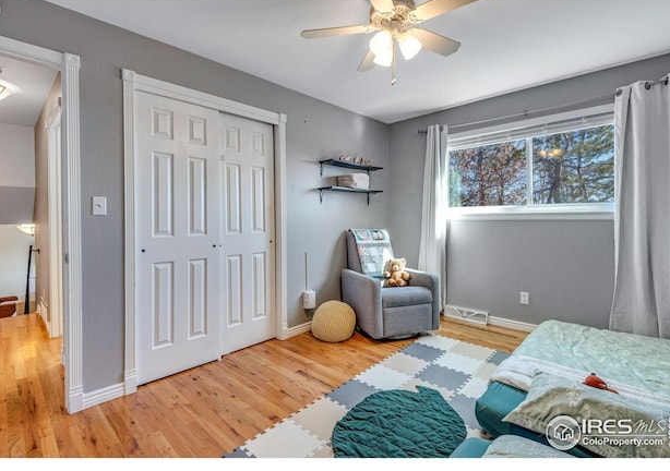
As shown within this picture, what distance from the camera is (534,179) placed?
10.5ft

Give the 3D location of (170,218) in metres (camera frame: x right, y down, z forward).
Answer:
(-1.21, -0.12, 2.30)

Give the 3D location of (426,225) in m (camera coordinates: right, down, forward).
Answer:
(1.09, -0.12, 3.78)

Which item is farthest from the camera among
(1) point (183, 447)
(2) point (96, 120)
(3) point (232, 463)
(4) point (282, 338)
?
(4) point (282, 338)

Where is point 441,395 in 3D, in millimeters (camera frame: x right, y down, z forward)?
(686, 1031, 2032)

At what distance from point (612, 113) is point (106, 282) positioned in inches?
162

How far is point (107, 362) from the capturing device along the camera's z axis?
78.0 inches

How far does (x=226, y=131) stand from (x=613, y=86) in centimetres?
330

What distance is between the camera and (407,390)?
82.0 inches

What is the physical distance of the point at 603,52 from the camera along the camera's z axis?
245 centimetres

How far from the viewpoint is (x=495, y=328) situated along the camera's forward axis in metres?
3.32

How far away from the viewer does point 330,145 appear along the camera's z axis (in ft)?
11.4

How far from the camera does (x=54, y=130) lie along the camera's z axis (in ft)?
9.41

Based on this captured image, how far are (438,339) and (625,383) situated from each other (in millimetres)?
1517

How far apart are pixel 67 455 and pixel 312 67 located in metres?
2.92

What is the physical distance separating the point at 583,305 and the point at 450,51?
8.38 ft

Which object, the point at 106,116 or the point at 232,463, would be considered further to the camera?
the point at 106,116

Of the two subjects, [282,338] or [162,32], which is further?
[282,338]

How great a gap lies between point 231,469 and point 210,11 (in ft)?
7.76

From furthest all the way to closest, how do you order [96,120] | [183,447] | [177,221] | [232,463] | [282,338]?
[282,338]
[177,221]
[96,120]
[183,447]
[232,463]

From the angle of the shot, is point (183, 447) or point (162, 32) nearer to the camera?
point (183, 447)

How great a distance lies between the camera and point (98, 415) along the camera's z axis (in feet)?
5.93

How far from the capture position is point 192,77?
2.38 m
